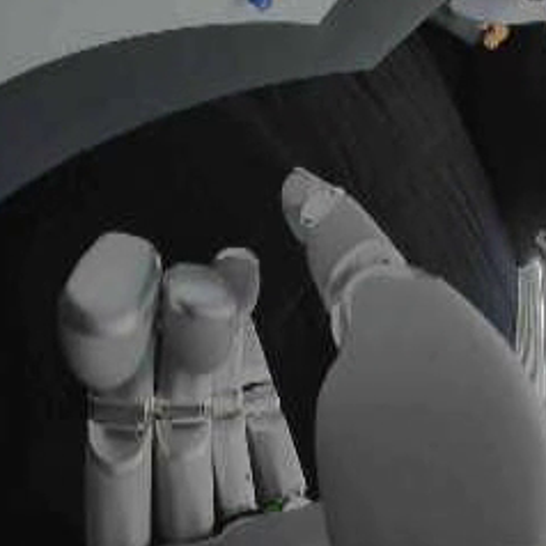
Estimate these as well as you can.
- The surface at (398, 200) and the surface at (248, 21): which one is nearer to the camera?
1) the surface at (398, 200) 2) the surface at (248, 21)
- 2
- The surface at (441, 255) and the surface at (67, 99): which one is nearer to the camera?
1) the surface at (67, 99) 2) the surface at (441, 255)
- 1
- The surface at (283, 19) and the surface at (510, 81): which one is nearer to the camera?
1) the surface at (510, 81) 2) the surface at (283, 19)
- 2
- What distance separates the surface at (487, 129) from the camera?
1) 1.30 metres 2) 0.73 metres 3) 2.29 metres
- 3
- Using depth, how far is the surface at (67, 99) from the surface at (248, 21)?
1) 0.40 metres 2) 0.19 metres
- 2
